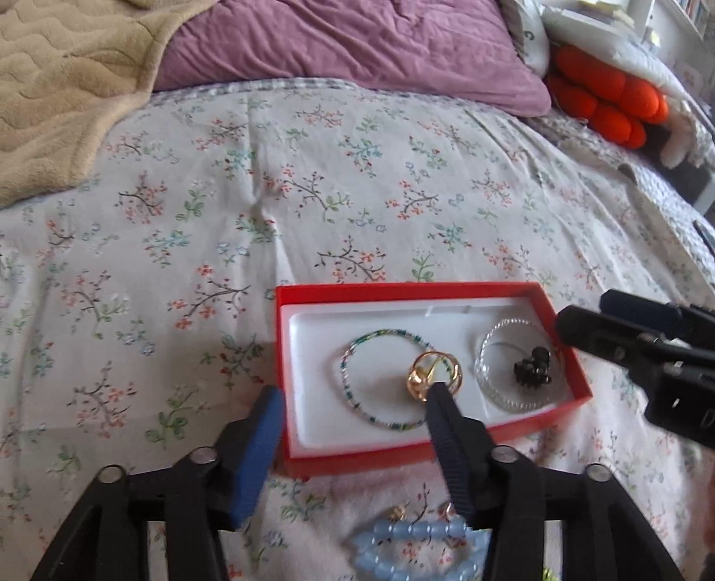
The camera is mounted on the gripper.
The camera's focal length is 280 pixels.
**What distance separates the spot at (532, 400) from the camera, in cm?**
Roughly 17.1cm.

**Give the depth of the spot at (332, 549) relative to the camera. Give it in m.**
The depth is 0.138m.

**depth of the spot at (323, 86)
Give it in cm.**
The camera is 39.2cm from the spot at (323, 86).

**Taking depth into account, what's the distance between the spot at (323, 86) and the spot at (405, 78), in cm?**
roughly 17.8cm

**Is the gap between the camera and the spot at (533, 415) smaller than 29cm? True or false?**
true

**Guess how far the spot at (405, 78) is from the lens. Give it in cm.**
Approximately 47.4cm.

